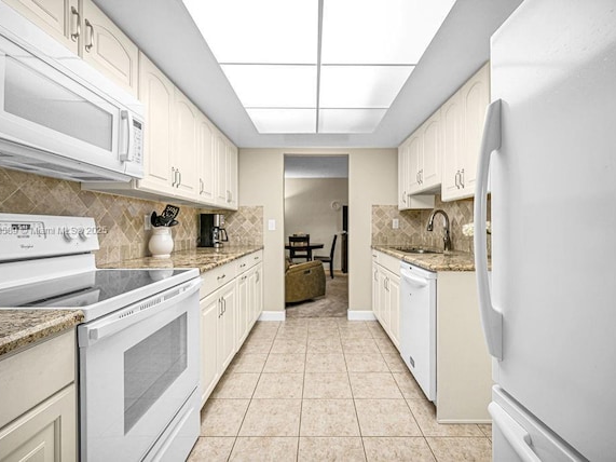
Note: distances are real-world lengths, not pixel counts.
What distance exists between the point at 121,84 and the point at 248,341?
247 cm

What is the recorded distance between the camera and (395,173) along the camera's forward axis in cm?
411

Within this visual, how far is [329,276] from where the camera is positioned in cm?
758

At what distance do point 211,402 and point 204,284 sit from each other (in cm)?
81

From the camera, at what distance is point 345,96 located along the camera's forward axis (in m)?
2.43

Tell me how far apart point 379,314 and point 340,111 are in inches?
84.4

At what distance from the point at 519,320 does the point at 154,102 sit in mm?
2067

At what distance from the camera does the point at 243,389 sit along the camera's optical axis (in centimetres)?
229

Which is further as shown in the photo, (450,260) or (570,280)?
(450,260)

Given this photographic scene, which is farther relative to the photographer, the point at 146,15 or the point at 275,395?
the point at 275,395

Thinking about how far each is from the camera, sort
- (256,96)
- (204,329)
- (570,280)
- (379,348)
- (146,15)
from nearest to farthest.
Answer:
(570,280) < (146,15) < (204,329) < (256,96) < (379,348)

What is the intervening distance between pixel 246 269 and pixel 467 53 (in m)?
2.39

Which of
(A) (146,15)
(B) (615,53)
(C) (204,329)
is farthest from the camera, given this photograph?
(C) (204,329)

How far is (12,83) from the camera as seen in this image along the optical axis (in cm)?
95

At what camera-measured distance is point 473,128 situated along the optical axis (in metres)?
2.12

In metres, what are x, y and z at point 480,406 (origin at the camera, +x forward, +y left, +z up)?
(1.86, -0.97, -0.99)

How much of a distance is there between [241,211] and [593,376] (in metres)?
3.86

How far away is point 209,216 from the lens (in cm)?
357

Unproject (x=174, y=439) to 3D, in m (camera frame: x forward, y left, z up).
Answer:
(1.39, 0.56, -0.87)

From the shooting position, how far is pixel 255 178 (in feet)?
13.5

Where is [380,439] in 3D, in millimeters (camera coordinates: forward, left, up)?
(1729, -377, -1089)

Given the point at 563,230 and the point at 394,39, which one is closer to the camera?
the point at 563,230

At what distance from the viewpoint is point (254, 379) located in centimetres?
244
